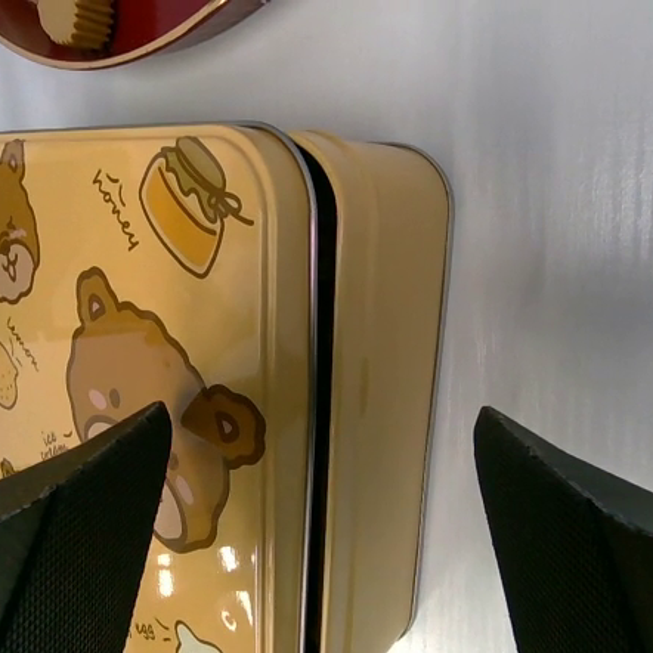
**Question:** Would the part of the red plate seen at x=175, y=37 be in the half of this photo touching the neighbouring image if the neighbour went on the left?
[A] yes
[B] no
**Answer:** [A]

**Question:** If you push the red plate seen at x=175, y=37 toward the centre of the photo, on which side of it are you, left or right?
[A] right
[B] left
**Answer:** [B]

